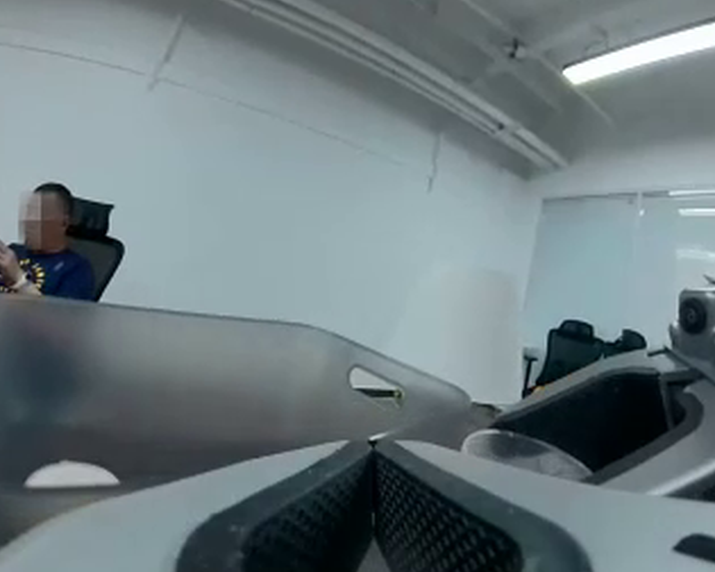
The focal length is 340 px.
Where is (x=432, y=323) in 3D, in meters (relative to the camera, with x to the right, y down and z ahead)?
(0.095, 0.048, 0.428)

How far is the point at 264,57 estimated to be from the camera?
7.491 feet

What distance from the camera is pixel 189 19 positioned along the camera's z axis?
2.00m

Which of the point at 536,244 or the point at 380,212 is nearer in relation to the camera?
the point at 380,212

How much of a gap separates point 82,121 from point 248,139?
3.857 feet

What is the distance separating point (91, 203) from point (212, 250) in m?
1.04

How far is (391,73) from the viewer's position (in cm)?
237.2

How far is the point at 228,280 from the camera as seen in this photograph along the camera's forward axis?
2382 mm

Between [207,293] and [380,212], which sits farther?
[380,212]

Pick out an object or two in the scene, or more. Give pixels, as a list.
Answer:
- person [39,253]

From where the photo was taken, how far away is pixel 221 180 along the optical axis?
2.27 metres

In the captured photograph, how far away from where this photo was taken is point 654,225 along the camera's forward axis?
2268 millimetres

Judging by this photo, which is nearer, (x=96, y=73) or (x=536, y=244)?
(x=96, y=73)

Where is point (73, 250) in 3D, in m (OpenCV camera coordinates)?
(-1.212, -0.144, 1.216)

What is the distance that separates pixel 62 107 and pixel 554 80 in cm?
422.0

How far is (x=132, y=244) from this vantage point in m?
2.07

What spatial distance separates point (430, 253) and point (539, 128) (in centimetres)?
197.2

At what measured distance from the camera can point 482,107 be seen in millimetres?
2553
